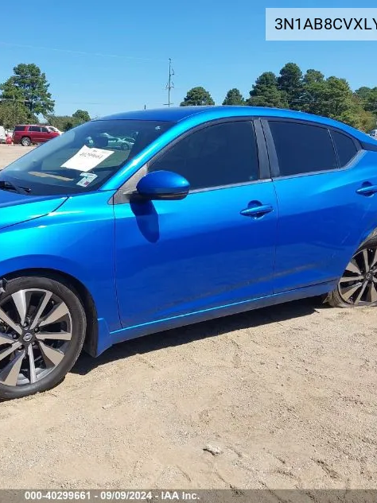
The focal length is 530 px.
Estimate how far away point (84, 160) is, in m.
3.662
